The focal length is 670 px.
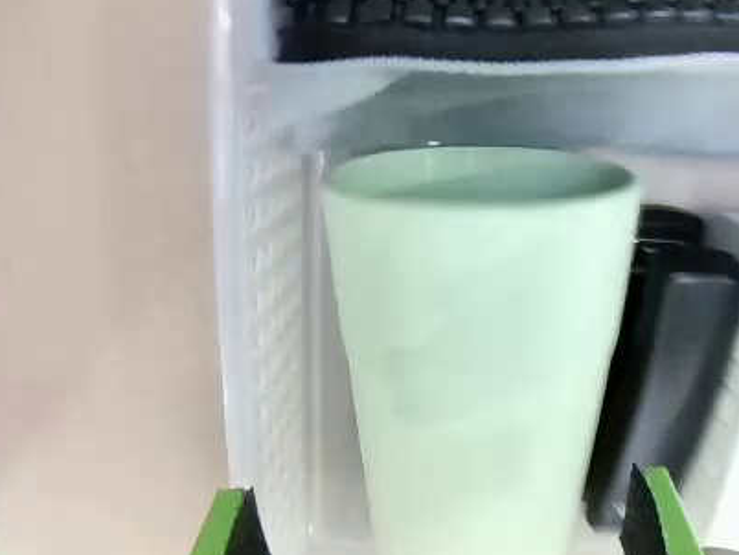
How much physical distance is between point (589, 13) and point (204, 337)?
18.8 cm

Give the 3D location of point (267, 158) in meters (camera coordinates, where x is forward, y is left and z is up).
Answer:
(0.175, 0.027, 0.032)

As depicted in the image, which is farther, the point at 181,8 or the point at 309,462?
the point at 309,462

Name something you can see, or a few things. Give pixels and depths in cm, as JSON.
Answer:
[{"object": "black stapler", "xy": [668, 368], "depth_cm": 18.8}, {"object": "cup", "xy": [471, 396], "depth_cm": 16.1}, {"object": "pouch", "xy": [594, 101], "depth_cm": 16.3}]

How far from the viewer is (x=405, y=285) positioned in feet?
0.50

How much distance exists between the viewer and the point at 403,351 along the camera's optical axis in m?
0.16

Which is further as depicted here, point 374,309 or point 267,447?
point 267,447

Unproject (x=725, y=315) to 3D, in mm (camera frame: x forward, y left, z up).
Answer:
(180, -106, -11)

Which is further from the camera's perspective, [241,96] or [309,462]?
[309,462]

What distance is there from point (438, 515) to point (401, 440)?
2.7 centimetres

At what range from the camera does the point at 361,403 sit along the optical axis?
0.598ft

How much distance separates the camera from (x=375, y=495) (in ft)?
0.64

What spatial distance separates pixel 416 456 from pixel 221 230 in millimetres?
79

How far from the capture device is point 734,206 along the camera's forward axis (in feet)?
0.74

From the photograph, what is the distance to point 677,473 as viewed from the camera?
20.7 centimetres

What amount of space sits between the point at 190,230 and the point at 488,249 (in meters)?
0.14

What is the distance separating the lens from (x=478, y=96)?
6.41 inches

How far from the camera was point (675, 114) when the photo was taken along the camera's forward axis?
0.533 ft
